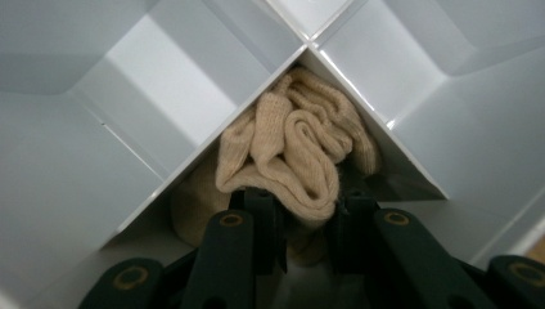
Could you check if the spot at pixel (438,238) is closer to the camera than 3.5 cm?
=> No.
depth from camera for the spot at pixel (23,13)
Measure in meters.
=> It's about 0.077 m away.
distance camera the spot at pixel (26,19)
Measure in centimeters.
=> It's roughly 7.9 cm from the lens.
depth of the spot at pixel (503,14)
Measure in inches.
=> Approximately 4.3 in.
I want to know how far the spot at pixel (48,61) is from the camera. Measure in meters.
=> Close to 0.097 m.
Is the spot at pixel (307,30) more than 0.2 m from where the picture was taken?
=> No.
